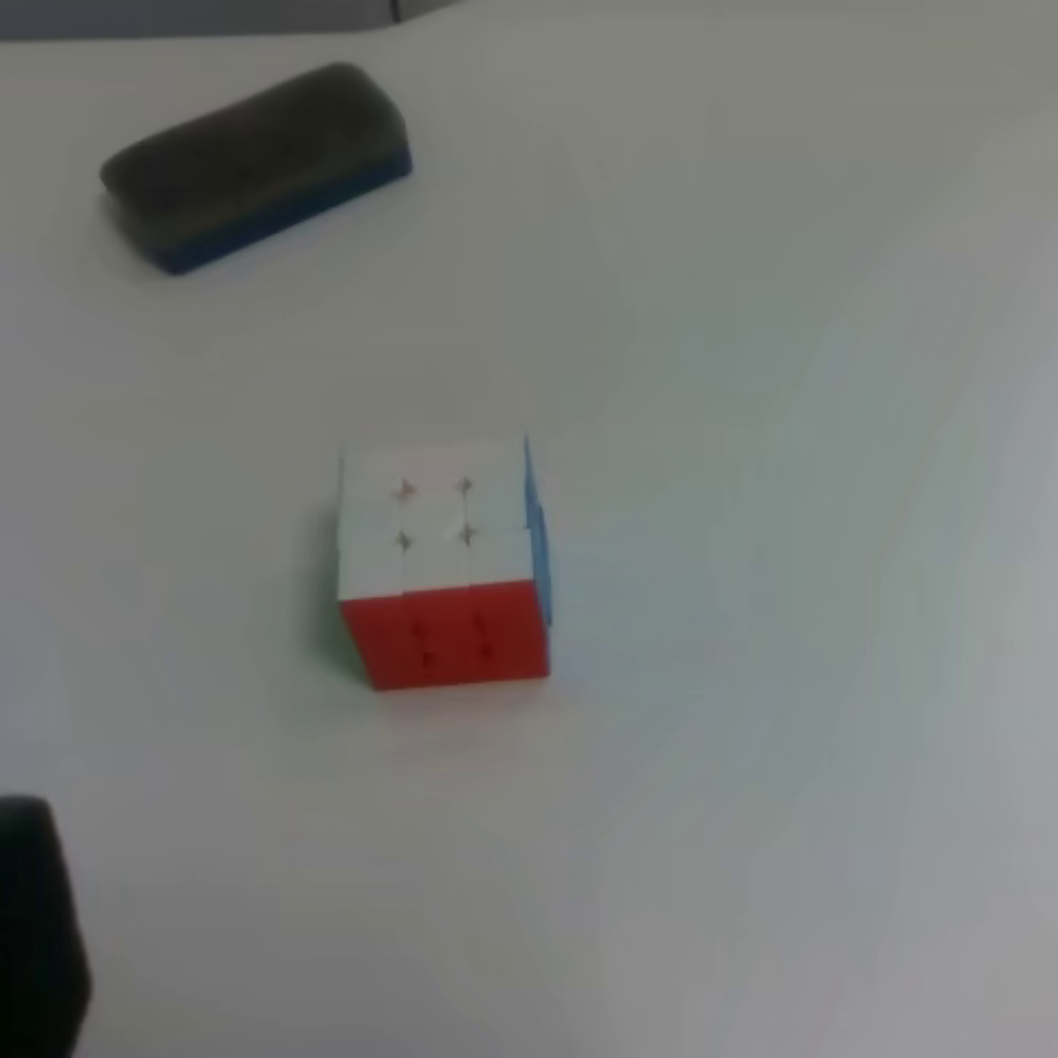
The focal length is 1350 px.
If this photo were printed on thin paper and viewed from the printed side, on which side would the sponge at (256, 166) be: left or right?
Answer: left
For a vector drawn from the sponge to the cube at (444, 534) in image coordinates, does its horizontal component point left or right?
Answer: right
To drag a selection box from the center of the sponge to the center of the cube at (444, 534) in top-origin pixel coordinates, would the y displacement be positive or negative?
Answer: positive
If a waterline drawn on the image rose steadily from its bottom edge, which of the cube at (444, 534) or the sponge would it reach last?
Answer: the sponge
